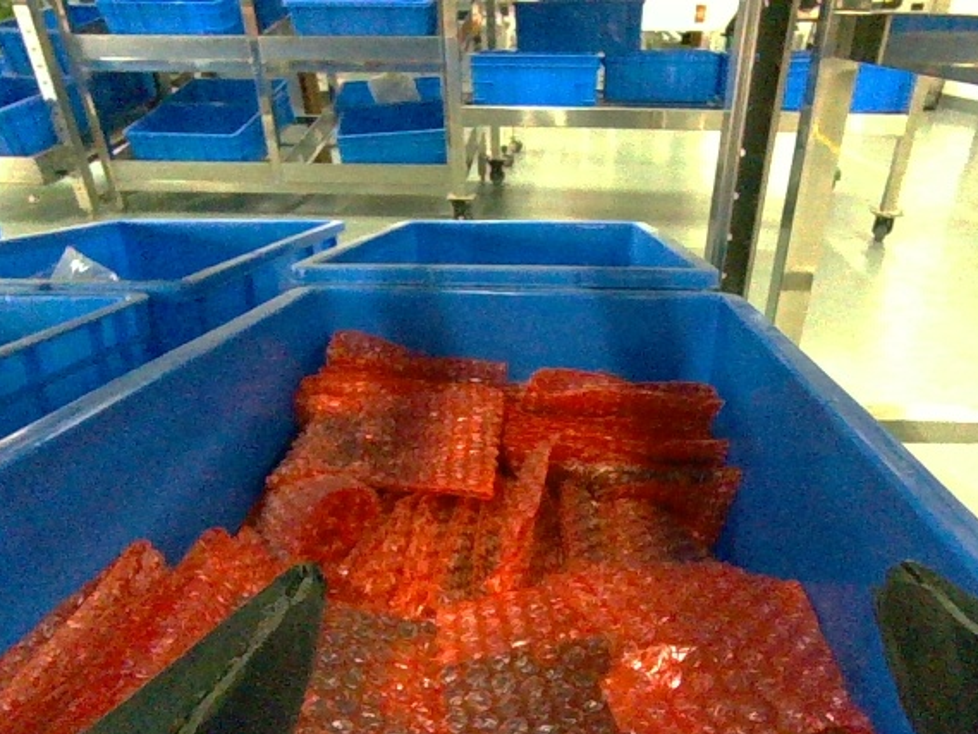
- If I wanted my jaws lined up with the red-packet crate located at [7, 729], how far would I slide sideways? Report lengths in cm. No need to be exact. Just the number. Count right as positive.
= -17
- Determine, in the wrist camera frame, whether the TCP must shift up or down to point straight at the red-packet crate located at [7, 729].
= down
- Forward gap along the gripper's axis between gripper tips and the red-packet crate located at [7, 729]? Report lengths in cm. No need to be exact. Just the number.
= 6
